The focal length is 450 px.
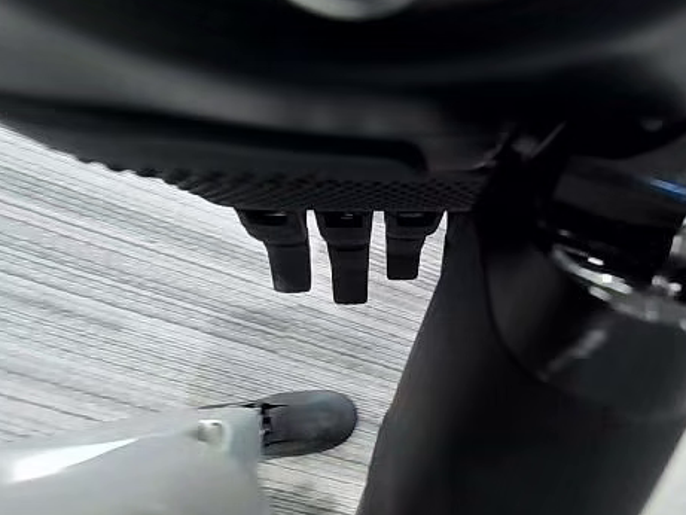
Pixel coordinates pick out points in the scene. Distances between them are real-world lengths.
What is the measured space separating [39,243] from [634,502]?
649 mm

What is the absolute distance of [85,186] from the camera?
596mm

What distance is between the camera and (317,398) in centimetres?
55.5

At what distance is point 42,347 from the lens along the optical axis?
1.838 ft

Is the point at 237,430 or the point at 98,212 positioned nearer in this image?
the point at 237,430

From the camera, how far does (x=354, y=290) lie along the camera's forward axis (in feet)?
0.496

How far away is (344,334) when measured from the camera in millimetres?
572

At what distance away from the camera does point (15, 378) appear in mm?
553

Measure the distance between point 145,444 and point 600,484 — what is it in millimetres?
221

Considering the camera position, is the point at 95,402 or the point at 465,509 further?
the point at 95,402

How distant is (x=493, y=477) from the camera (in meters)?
0.072

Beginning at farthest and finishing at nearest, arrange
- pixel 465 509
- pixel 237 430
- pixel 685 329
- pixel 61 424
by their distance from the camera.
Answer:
pixel 61 424
pixel 237 430
pixel 465 509
pixel 685 329

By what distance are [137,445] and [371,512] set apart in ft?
0.563

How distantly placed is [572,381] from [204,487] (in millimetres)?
199

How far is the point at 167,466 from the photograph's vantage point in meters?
0.214

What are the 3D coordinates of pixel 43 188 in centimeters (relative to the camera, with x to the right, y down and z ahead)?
(-34.8, -8.2, 59.3)

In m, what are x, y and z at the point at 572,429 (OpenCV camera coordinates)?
(0.035, 0.026, 0.064)

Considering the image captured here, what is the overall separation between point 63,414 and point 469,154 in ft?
1.999

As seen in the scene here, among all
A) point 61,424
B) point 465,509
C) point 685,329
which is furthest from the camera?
point 61,424

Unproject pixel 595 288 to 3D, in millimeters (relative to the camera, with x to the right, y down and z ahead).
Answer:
(35, 4, 59)

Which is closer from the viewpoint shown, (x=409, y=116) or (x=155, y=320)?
(x=409, y=116)

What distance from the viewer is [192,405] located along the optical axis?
1.809ft

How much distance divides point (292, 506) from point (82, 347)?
299mm
